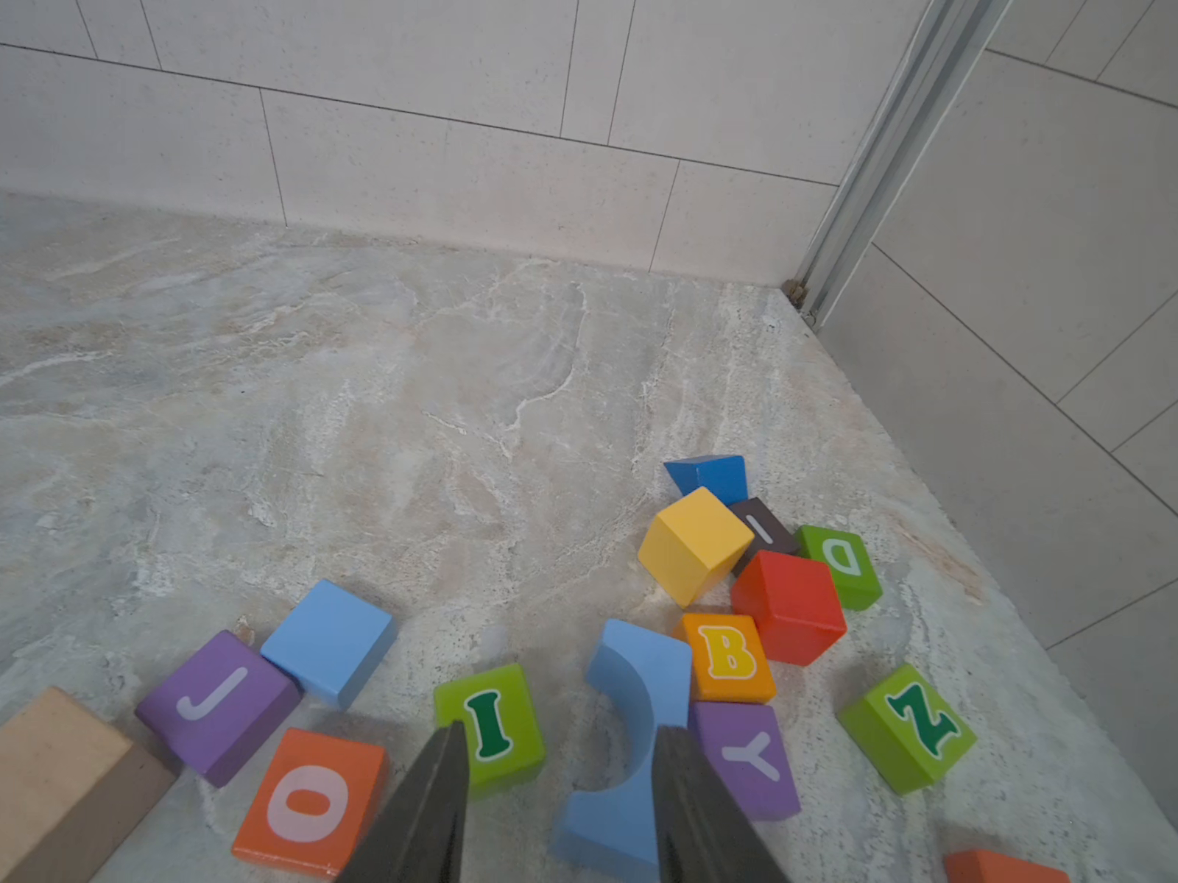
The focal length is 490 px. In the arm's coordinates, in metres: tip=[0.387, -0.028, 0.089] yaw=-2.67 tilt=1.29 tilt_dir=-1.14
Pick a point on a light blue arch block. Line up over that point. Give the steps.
Light blue arch block: at (641, 666)
Where the gripper would land: (522, 851)
Gap right in the picture ~ 0.033 m
Gap up in the picture ~ 0.040 m
Picture right, in the arm's axes = (cos(yaw), sin(yaw)) = (cos(-2.67), sin(-2.67)) = (-0.891, -0.454)
Picture up, in the arm's axes = (-sin(yaw), cos(yaw)) = (0.454, -0.891)
Move = gap right * picture right + gap up * picture up = 0.033 * (-0.891, -0.454) + 0.040 * (0.454, -0.891) = (-0.011, -0.051) m
New position = tip + move = (0.387, -0.028) + (-0.011, -0.051) = (0.376, -0.079) m
Length of the move = sqrt((-0.011)**2 + (-0.051)**2) = 0.052 m
Already lined up (within 0.02 m)? 0.052 >= 0.02, so no
